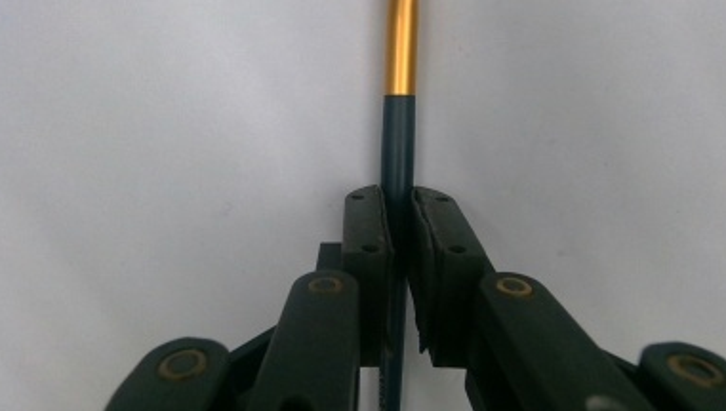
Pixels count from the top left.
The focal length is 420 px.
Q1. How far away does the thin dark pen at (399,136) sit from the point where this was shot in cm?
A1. Measured from the camera, the thin dark pen at (399,136) is 9.8 centimetres away.

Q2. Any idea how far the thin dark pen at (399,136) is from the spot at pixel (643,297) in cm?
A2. A straight line from the thin dark pen at (399,136) to the spot at pixel (643,297) would be 8.1 centimetres long.

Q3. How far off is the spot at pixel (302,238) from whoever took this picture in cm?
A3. The spot at pixel (302,238) lies at roughly 11.0 centimetres from the camera.

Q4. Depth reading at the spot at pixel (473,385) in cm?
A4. The camera is separated from the spot at pixel (473,385) by 7.4 centimetres.

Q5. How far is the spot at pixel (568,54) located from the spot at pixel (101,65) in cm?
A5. Going straight from the spot at pixel (568,54) to the spot at pixel (101,65) covers 11.5 centimetres.

